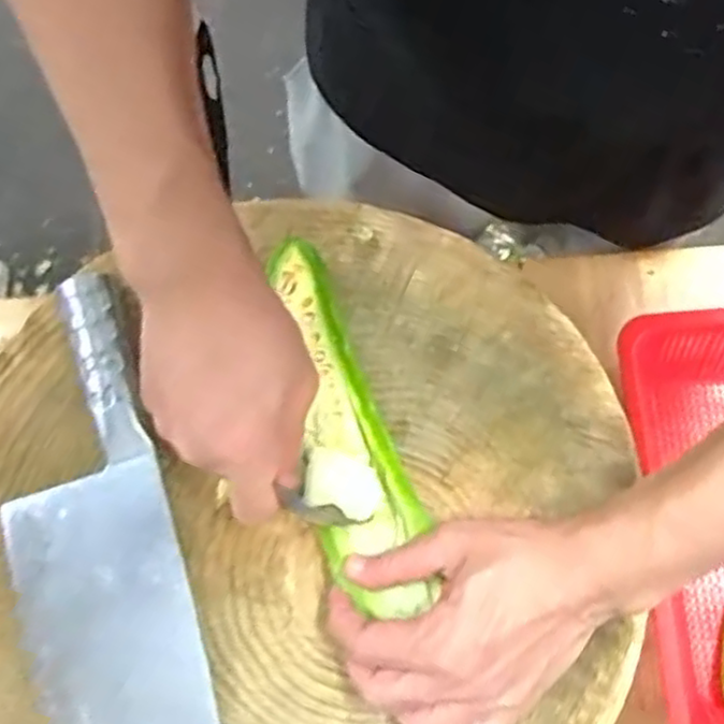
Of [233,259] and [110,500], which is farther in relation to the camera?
[110,500]

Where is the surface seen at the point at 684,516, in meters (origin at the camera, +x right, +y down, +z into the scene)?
(0.149, 0.071, 0.327)

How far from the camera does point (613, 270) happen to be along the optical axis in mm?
593

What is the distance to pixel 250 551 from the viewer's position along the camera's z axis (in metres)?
0.454

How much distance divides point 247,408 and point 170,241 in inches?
3.37

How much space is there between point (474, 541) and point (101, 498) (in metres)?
0.225

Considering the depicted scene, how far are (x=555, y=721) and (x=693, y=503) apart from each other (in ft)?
0.508

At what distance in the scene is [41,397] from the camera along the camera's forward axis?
1.613ft

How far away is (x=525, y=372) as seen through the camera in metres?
0.444

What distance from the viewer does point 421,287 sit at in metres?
0.466

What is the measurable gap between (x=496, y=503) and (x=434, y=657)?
102 mm

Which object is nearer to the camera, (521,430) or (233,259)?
(233,259)

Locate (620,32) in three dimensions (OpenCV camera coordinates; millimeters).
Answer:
(115, -148, 314)

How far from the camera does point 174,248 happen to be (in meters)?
0.341

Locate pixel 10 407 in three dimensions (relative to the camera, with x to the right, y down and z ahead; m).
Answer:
(-0.210, 0.027, 0.494)

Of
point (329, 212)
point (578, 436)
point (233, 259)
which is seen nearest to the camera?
point (233, 259)

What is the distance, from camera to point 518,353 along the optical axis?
446mm

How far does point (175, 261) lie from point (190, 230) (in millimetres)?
16

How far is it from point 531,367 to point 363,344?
0.105 m

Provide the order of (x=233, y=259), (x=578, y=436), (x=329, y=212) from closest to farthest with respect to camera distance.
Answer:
(x=233, y=259) < (x=578, y=436) < (x=329, y=212)

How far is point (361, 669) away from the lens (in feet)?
1.295

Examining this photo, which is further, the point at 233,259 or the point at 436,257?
the point at 436,257

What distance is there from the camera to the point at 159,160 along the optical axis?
0.322 meters
